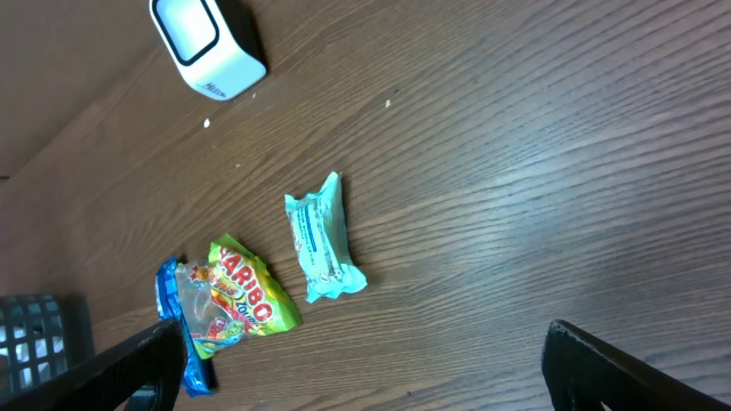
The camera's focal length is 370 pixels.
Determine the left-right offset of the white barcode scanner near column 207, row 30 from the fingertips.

Left 17.4 centimetres.

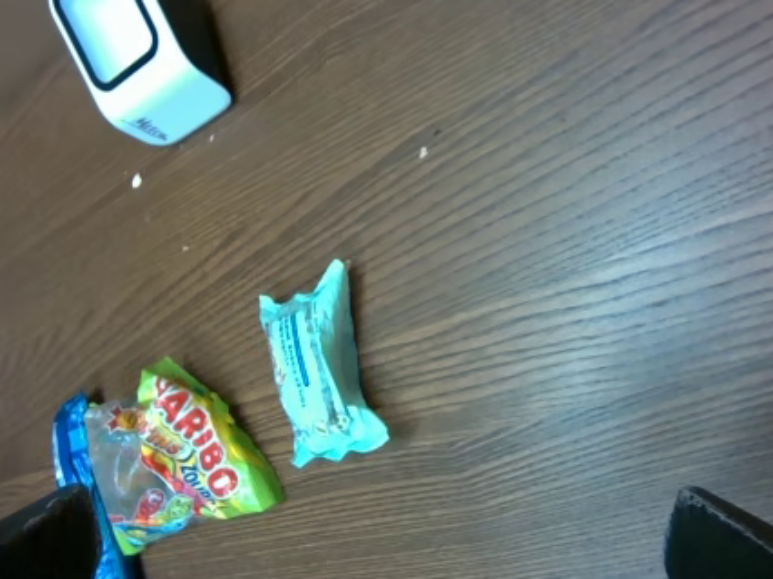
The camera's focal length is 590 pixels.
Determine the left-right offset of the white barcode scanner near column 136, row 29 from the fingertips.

Left 17.3 centimetres.

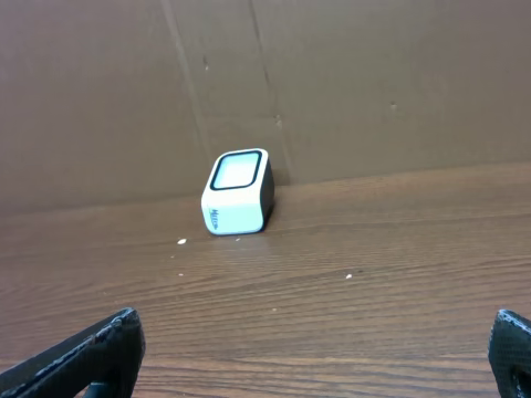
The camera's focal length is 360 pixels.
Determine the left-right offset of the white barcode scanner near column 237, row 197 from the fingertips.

Left 11.1 centimetres.

